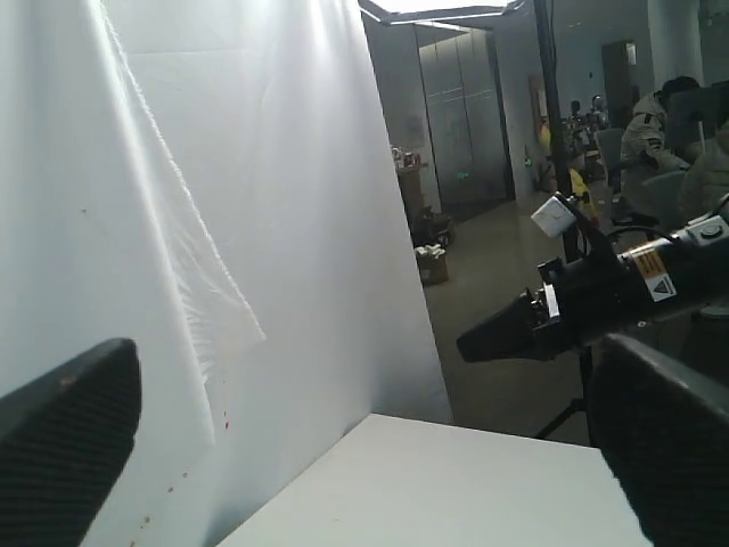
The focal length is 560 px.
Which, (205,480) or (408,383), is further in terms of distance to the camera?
(408,383)

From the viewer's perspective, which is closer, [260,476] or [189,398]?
[189,398]

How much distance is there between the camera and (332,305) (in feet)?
3.284

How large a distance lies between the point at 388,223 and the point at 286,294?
0.289 m

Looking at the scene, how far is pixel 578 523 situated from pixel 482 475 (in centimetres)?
15.9

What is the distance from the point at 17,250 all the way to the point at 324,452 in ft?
1.993

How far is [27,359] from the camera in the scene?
579 mm

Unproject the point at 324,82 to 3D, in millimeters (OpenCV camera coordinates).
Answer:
(-69, -296, 1002)

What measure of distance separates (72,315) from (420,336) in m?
0.705

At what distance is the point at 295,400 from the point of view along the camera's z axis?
93.3 centimetres

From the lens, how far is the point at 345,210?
1.031m

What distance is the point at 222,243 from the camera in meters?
0.822

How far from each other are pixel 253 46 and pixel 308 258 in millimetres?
350

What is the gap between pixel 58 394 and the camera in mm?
81

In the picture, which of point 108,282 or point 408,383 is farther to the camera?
point 408,383

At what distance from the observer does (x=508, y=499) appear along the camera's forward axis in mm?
755

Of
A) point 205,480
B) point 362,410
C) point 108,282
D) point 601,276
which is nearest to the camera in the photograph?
point 601,276

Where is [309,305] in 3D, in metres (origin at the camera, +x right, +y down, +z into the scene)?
(-0.092, 0.098, 0.959)

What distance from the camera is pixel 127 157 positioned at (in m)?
0.670

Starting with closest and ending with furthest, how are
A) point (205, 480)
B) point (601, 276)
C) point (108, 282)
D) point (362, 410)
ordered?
point (601, 276) < point (108, 282) < point (205, 480) < point (362, 410)

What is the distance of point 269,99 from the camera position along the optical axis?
904 mm

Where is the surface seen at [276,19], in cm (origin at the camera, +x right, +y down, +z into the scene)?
(-14.1, -37.2, 91.8)
